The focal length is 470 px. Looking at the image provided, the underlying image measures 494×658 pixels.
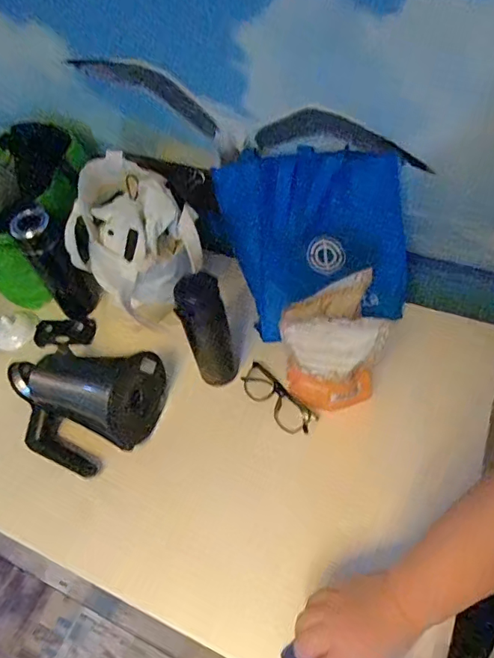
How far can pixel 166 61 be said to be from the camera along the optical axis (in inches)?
26.52

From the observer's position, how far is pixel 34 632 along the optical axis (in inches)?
47.98

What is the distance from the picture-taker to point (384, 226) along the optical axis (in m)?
0.763

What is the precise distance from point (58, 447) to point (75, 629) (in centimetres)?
79.7

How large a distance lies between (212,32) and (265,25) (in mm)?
82

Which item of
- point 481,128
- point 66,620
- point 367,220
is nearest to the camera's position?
point 481,128

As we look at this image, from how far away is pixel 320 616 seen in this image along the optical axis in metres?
0.497

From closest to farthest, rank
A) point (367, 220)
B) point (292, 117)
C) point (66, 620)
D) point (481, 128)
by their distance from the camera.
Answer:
point (481, 128)
point (292, 117)
point (367, 220)
point (66, 620)

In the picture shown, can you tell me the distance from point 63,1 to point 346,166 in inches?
18.08

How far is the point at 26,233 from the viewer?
2.290ft

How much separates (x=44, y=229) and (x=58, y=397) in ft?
0.822

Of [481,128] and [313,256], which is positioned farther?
[313,256]

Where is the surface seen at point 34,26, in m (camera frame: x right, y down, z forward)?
(-0.316, -0.449, 0.699)

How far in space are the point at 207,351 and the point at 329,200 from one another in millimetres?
307

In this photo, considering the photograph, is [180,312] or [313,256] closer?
[180,312]

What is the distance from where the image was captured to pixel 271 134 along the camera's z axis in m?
0.720

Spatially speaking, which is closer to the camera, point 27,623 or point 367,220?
point 367,220

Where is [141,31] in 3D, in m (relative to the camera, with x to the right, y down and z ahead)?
(-0.145, -0.407, 0.646)

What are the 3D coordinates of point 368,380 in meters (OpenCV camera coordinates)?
(0.178, 0.076, 0.692)

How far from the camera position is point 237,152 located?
767 millimetres

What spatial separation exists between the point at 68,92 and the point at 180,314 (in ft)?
1.480

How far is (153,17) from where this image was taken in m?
0.625

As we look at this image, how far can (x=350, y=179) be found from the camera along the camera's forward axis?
2.343 ft
